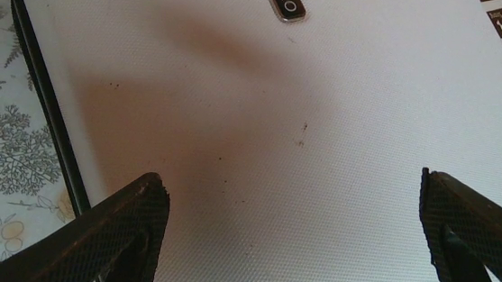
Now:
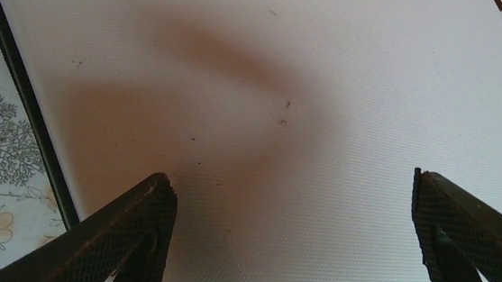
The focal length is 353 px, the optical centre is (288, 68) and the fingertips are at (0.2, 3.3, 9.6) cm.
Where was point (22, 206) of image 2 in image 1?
[33, 215]
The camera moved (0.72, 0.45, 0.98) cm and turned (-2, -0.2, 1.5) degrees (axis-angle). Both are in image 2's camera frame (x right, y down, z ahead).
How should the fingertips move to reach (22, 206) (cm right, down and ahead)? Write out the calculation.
In image 1: (33, 215)
Lens distortion: small
With the camera's turn undone = (33, 215) rotated by (2, 0.2, -1.5) degrees = (42, 207)
Shift in x = 42 - 22 = 20 px
Pixels from centre = 42 - 288 = -246 px
Depth = (focal length * move right - pixels from centre * move ahead) / shift = (353 * 0.72 - (-246) * 0.98) / 20 = (254.16 - (-241.08)) / 20 = 495.24 / 20 = 24.8 cm
Right of the camera: about -19.0 cm
Down from the camera: about 9.9 cm
Offset = (right, down, depth) - fingertips = (-19.0, 9.9, 24.8) - (0.2, 3.3, 9.6) = (-19.2, 6.6, 15.2) cm
Between the fingers? no
